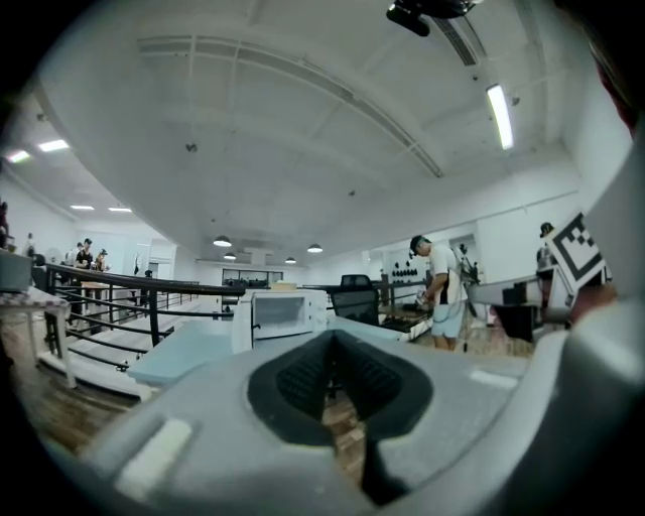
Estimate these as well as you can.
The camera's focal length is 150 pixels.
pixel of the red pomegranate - Not visible.
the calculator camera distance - Not found.
